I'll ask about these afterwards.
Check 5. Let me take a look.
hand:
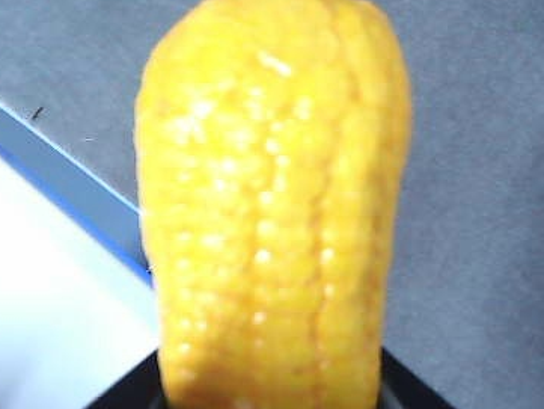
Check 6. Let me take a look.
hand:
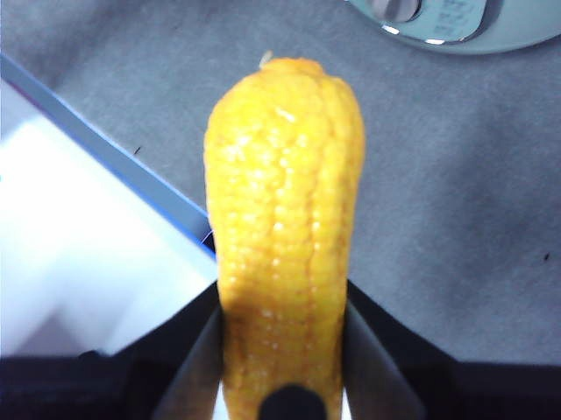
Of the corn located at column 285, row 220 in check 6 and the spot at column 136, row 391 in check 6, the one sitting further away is the corn located at column 285, row 220 in check 6.
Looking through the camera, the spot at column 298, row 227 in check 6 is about 0.091 meters away.
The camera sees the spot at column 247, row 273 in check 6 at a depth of 0.095 meters.
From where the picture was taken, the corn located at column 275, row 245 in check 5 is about 0.090 meters away.
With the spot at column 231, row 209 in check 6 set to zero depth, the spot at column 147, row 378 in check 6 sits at -0.028 meters.
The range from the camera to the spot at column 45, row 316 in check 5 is 0.354 meters.
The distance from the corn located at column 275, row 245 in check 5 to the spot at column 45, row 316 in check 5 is 0.293 meters.
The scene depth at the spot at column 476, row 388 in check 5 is 0.302 meters.
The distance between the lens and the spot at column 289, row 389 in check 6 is 0.090 meters.
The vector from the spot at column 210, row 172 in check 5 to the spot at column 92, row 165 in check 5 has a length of 0.285 meters.
